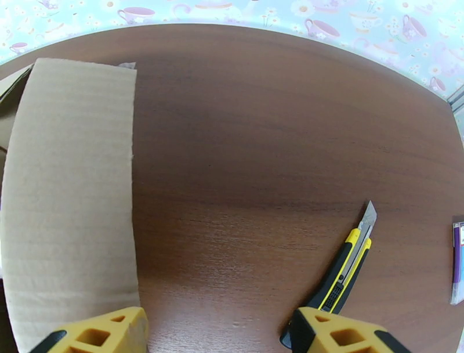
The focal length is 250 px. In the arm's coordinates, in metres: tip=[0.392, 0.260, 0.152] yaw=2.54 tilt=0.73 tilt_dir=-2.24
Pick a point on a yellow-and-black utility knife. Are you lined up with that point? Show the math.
Yellow-and-black utility knife: at (329, 296)
Where the gripper would land, going straight down: (218, 282)
Offset right in the picture ≈ 0.109 m
Offset up in the picture ≈ -0.021 m
Picture right, in the arm's axes = (cos(yaw), sin(yaw)) = (cos(2.54), sin(2.54)) = (-0.824, 0.566)
Picture up, in the arm's axes = (-sin(yaw), cos(yaw)) = (-0.566, -0.824)
Move = offset right × picture right + offset up × picture up = 0.109 × (-0.824, 0.566) + (-0.021) × (-0.566, -0.824) = (-0.078, 0.079) m
New position = tip + move = (0.392, 0.260) + (-0.078, 0.079) = (0.314, 0.339) m
Length of the move = √((-0.078)² + 0.079²) = 0.111 m
Lined up (within 0.02 m)? 0.111 ≥ 0.02, so no
